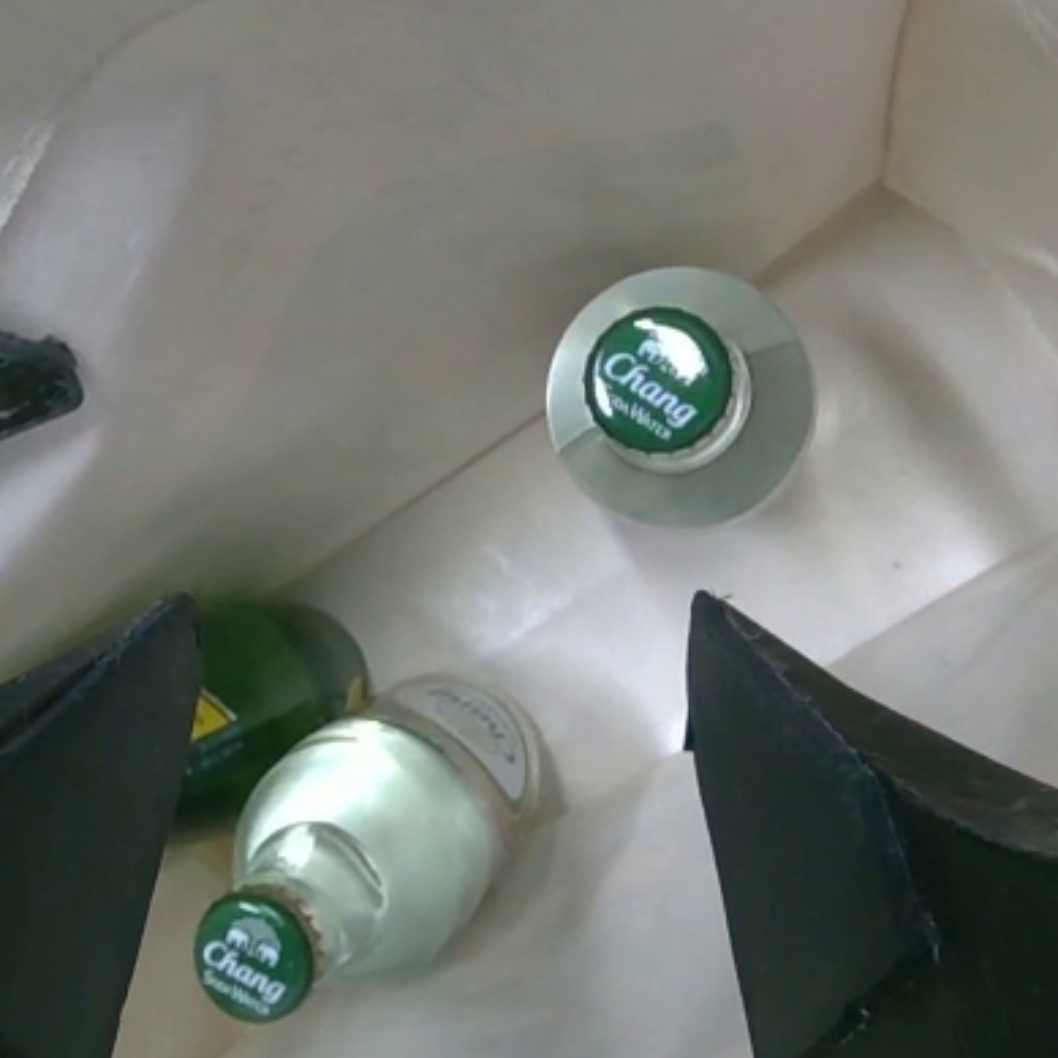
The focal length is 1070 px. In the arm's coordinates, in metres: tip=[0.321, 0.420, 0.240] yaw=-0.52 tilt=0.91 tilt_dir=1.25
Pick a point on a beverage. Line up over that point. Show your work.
Beverage: pixel (373, 844)
Going straight down, the gripper lands at: (626, 547)
Offset right in the picture ≈ -0.045 m
Offset up in the picture ≈ -0.065 m
Picture right, in the arm's axes = (cos(yaw), sin(yaw)) = (cos(-0.52), sin(-0.52)) = (0.868, -0.497)
Picture up, in the arm's axes = (-sin(yaw), cos(yaw)) = (0.497, 0.868)
Move = offset right · picture right + offset up · picture up = -0.045 · (0.868, -0.497) + (-0.065) · (0.497, 0.868) = (-0.071, -0.034) m
New position = tip + move = (0.321, 0.420) + (-0.071, -0.034) = (0.250, 0.386) m
Distance to move = √((-0.071)² + (-0.034)²) = 0.079 m
Lined up already (within 0.02 m)? 0.079 ≥ 0.02, so no
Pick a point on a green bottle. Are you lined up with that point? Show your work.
Green bottle: pixel (281, 667)
Going straight down, the gripper lands at: (626, 547)
Offset right in the picture ≈ -0.098 m
Offset up in the picture ≈ -0.036 m
Picture right, in the arm's axes = (cos(yaw), sin(yaw)) = (cos(-0.52), sin(-0.52)) = (0.868, -0.497)
Picture up, in the arm's axes = (-sin(yaw), cos(yaw)) = (0.497, 0.868)
Move = offset right · picture right + offset up · picture up = -0.098 · (0.868, -0.497) + (-0.036) · (0.497, 0.868) = (-0.103, 0.017) m
New position = tip + move = (0.321, 0.420) + (-0.103, 0.017) = (0.218, 0.437) m
Distance to move = √((-0.103)² + 0.017²) = 0.104 m
Lined up (within 0.02 m)? 0.104 ≥ 0.02, so no
